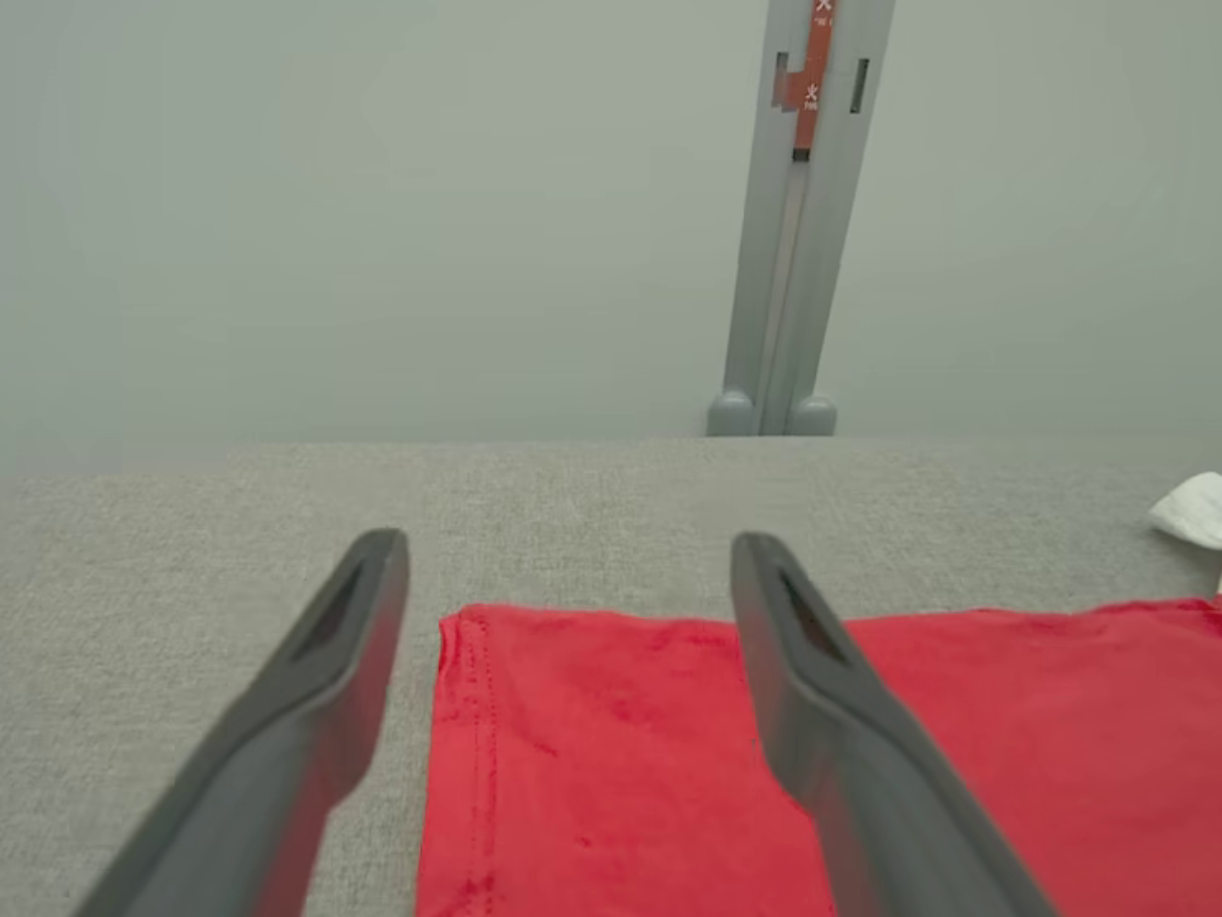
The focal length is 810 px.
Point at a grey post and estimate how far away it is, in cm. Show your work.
Position in the image: (800, 193)
Endpoints: (746, 183), (855, 198)
Span in the image = sqrt((855 - 746)^2 + (198 - 183)^2) = 110 px
True span: about 8.3 cm
Distance = focal length * true span / span in the image = 810 * 8.3 / 110 = 61.1 cm
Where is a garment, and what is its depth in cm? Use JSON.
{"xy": [612, 840], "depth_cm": 20.5}
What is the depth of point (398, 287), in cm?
64.4
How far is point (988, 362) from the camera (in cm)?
67.4
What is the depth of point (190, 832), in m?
0.06
